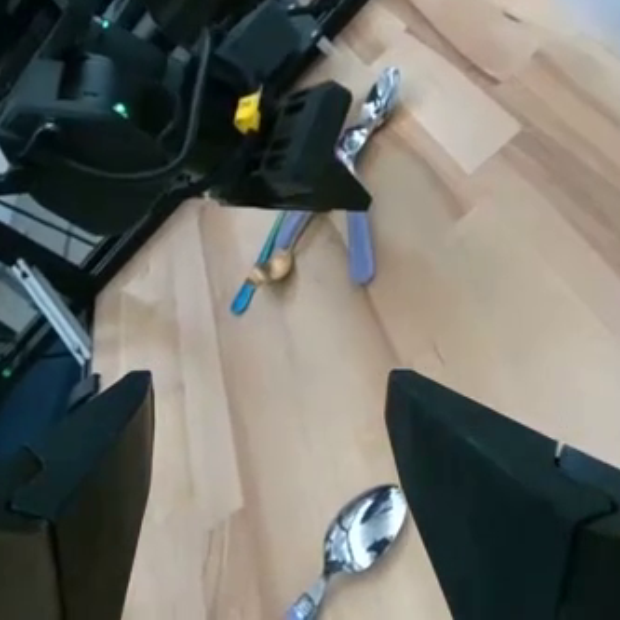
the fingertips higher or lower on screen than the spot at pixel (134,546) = higher
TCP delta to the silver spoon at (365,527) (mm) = 63 right, 167 down, 150 forward
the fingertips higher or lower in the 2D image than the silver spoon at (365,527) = higher
